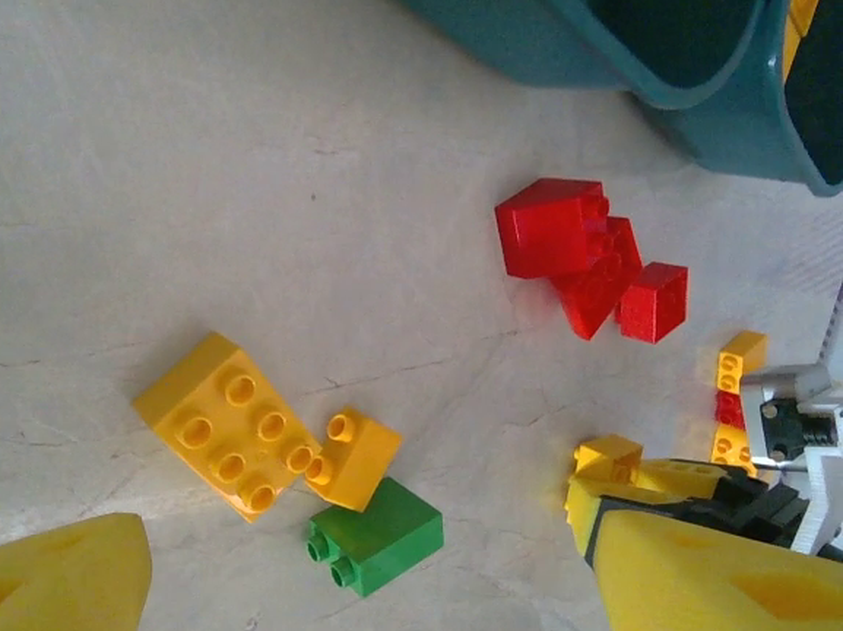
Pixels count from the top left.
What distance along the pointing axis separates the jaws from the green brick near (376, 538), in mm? 79mm
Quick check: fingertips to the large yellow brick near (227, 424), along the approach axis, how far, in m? 0.064m
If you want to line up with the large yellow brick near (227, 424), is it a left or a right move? Left
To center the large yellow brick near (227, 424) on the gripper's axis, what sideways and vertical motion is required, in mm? Left: 40mm, down: 22mm
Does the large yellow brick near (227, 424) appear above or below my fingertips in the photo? Above
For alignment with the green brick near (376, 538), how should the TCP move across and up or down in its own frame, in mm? Right: 3mm, down: 81mm
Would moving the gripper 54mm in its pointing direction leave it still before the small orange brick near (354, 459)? Yes
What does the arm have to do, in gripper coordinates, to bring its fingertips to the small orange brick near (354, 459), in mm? Left: 5mm, down: 56mm, forward: 90mm
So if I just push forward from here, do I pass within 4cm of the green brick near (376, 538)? No
